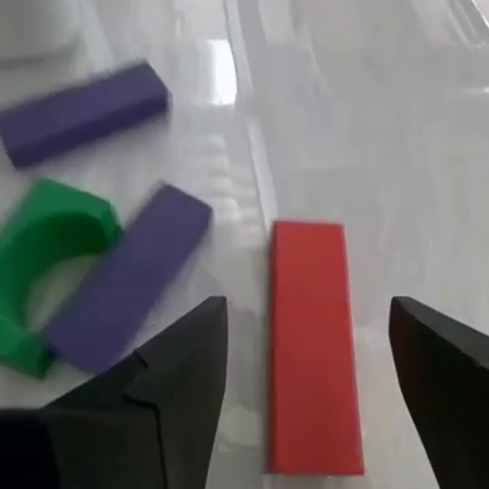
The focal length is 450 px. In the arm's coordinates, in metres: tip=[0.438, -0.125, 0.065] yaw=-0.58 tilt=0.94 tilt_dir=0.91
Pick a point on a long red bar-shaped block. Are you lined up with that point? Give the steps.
Long red bar-shaped block: pixel (314, 402)
Spot straight below the gripper: (277, 382)
Gap right in the image ~ 0.012 m
Gap up in the image ~ -0.006 m
Image right, in the arm's axes = (cos(yaw), sin(yaw)) = (cos(-0.58), sin(-0.58)) = (0.836, -0.548)
Image up, in the arm's axes = (-sin(yaw), cos(yaw)) = (0.548, 0.836)
Move = gap right * image right + gap up * image up = 0.012 * (0.836, -0.548) + (-0.006) * (0.548, 0.836) = (0.007, -0.012) m
Target = tip + move = (0.438, -0.125) + (0.007, -0.012) = (0.445, -0.137) m
Length of the move = sqrt(0.007**2 + (-0.012)**2) = 0.014 m
Lined up (within 0.02 m)? 0.014 < 0.02, so yes
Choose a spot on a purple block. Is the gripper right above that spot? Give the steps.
Purple block: pixel (91, 330)
Spot straight below the gripper: (277, 382)
Gap right in the image ~ -0.063 m
Gap up in the image ~ 0.015 m
Image right, in the arm's axes = (cos(yaw), sin(yaw)) = (cos(-0.58), sin(-0.58)) = (0.836, -0.548)
Image up, in the arm's axes = (-sin(yaw), cos(yaw)) = (0.548, 0.836)
Move = gap right * image right + gap up * image up = -0.063 * (0.836, -0.548) + 0.015 * (0.548, 0.836) = (-0.044, 0.047) m
Target = tip + move = (0.438, -0.125) + (-0.044, 0.047) = (0.394, -0.078) m
Length of the move = sqrt((-0.044)**2 + 0.047**2) = 0.064 m
Lined up (within 0.02 m)? 0.064 >= 0.02, so no
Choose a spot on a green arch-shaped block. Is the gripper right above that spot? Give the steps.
Green arch-shaped block: pixel (61, 226)
Spot straight below the gripper: (277, 382)
Gap right in the image ~ -0.078 m
Gap up in the image ~ 0.049 m
Image right, in the arm's axes = (cos(yaw), sin(yaw)) = (cos(-0.58), sin(-0.58)) = (0.836, -0.548)
Image up, in the arm's axes = (-sin(yaw), cos(yaw)) = (0.548, 0.836)
Move = gap right * image right + gap up * image up = -0.078 * (0.836, -0.548) + 0.049 * (0.548, 0.836) = (-0.038, 0.084) m
Target = tip + move = (0.438, -0.125) + (-0.038, 0.084) = (0.400, -0.041) m
Length of the move = sqrt((-0.038)**2 + 0.084**2) = 0.092 m
Lined up (within 0.02 m)? 0.092 >= 0.02, so no
